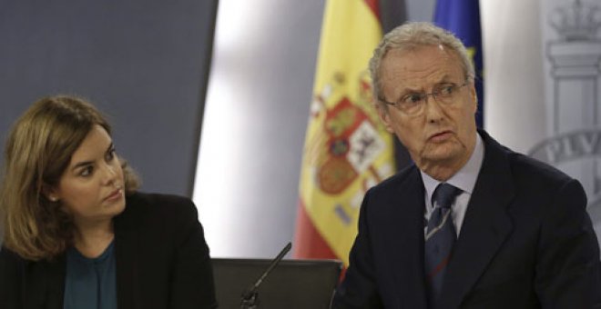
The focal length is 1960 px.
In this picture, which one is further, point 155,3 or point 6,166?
point 155,3

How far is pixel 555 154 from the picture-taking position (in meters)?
8.66

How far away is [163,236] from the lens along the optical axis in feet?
17.6

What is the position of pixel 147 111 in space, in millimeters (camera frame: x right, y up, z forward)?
(-791, 223, 10109)

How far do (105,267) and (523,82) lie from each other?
3924mm

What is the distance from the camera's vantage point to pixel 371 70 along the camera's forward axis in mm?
4434

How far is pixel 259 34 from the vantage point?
991cm

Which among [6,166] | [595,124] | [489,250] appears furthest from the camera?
[595,124]

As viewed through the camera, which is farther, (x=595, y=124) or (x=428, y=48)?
(x=595, y=124)

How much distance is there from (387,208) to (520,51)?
4470mm

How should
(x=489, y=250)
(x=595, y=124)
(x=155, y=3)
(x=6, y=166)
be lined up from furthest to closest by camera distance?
1. (x=155, y=3)
2. (x=595, y=124)
3. (x=6, y=166)
4. (x=489, y=250)

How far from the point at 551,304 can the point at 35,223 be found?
5.69 feet

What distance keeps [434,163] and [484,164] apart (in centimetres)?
11

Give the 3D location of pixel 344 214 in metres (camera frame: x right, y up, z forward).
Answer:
(0.20, -0.26, 8.70)

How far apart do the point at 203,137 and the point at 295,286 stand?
4.89 m

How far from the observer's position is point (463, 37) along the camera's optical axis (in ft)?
28.0

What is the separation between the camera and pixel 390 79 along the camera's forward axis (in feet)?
14.0

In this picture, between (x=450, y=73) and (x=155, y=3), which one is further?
(x=155, y=3)

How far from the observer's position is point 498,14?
29.6ft

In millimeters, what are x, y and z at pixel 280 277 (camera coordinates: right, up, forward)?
(-55, -332, 5270)

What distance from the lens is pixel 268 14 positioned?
9898 mm

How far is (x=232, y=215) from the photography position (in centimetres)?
995

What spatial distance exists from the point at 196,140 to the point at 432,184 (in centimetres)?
573
